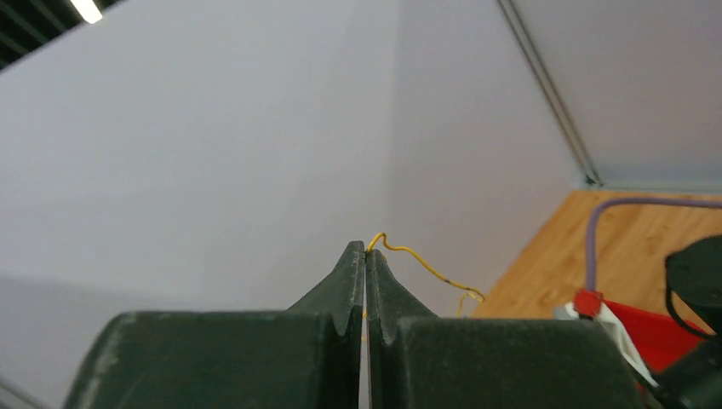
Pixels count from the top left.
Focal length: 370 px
Question: What's the camera depth reading for the spot at x=166, y=39?
A: 23.5 inches B: 12.2 inches
Answer: A

Question: which one closer to camera, the spot at x=647, y=261 or the spot at x=585, y=117?
A: the spot at x=585, y=117 B: the spot at x=647, y=261
Answer: B

Question: Please report the distance between the lens and the spot at x=209, y=64.
A: 24.7 inches B: 12.6 inches
Answer: A

Question: How far does the camera sit from the spot at x=122, y=310?
A: 12.0 inches B: 16.9 inches C: 23.8 inches
Answer: C

